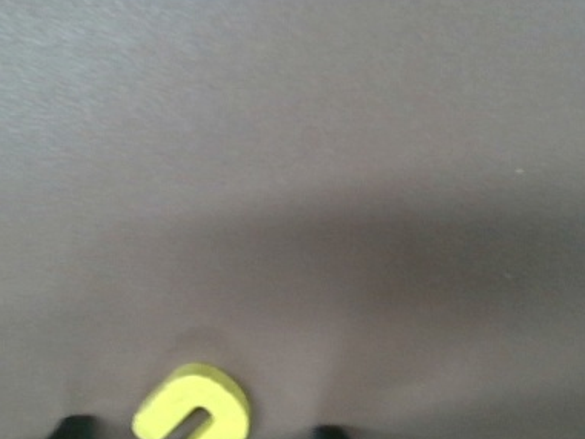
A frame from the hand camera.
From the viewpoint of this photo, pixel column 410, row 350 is 14.4 cm away.
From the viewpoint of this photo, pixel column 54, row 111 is 13.7 cm away.
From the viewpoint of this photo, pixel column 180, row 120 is 13.8 cm away.
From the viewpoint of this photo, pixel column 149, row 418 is 13.8 cm away.
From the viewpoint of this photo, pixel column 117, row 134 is 13.8 cm away.
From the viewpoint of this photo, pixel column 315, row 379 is 14.5 cm away.
